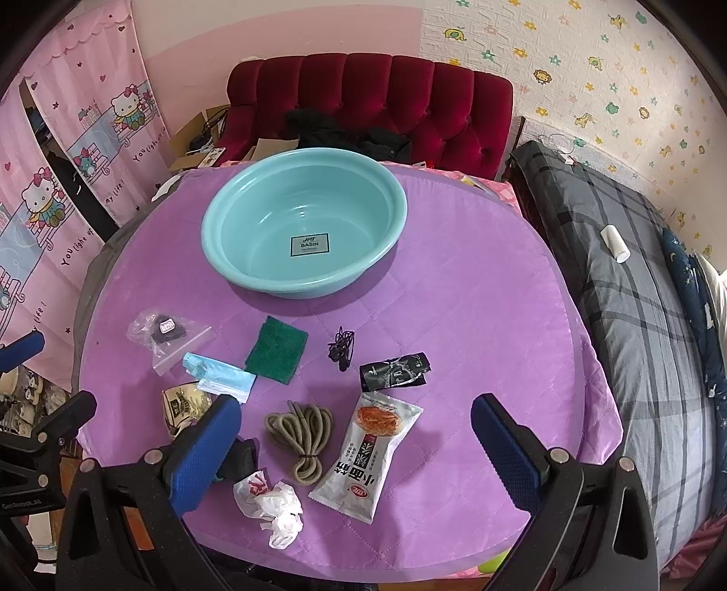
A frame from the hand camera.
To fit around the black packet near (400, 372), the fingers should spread 0.03 m.
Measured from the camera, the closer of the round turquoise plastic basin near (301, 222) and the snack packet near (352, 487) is the snack packet.
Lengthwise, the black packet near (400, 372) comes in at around 0.08 m.
